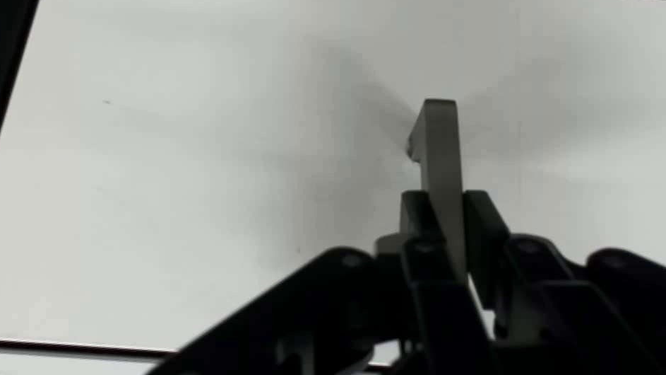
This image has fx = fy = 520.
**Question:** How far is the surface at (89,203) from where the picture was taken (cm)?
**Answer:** It's 20.1 cm away.

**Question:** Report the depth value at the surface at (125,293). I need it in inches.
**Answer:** I'd say 7.6 in.

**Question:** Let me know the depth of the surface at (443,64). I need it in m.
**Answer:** Estimated at 0.217 m.

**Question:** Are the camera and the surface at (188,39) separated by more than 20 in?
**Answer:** Nope

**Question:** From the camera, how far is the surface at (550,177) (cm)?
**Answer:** The camera is 20.4 cm from the surface at (550,177).

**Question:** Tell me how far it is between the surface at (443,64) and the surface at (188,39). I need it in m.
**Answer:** Around 0.109 m.

